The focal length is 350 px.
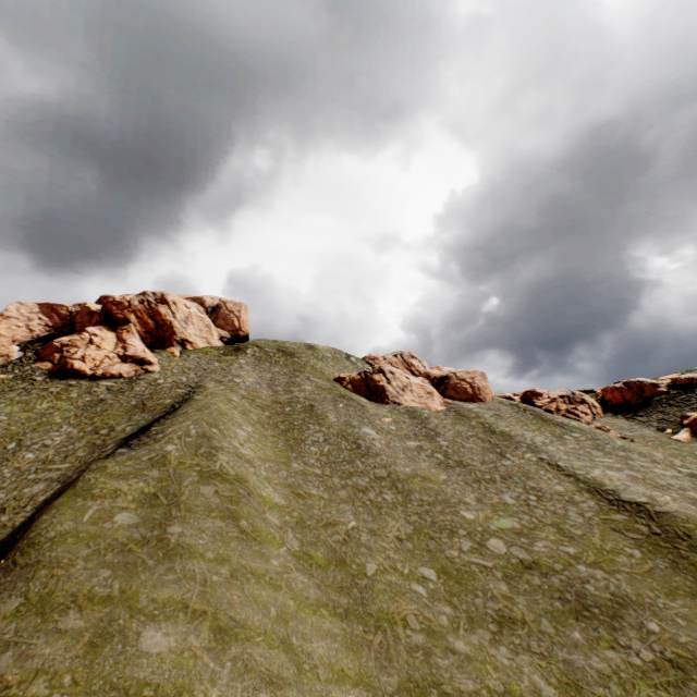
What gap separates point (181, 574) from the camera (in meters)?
15.5

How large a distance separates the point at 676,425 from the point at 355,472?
47.6 meters

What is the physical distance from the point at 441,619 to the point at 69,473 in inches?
1156

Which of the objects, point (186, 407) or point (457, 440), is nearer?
point (186, 407)

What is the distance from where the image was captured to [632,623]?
57.8 feet

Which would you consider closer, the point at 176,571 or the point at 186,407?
the point at 176,571

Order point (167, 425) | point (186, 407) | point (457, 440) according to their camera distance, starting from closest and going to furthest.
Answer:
point (167, 425)
point (186, 407)
point (457, 440)

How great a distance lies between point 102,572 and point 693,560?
32.2 metres

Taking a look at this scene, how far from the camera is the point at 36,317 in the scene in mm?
55531

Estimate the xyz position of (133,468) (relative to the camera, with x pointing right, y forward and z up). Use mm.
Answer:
(-13617, 22062, -7618)

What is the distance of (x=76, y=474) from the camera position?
27.1 m

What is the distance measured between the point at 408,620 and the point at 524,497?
16.4 metres

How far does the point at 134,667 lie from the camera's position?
11.4 meters

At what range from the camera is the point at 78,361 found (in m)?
46.8

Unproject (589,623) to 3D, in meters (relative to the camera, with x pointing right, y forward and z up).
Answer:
(12.26, 17.72, -13.98)

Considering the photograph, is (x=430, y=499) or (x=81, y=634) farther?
(x=430, y=499)

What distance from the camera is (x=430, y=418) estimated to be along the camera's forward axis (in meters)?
46.3

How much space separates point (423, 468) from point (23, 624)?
27.7 m

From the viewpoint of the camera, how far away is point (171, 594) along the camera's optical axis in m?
14.4

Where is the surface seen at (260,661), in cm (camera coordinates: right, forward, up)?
(-321, 1277, -1148)

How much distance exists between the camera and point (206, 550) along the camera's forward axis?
17328mm

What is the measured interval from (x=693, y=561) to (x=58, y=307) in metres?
79.7

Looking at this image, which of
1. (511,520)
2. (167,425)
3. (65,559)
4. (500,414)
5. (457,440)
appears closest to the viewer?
(65,559)
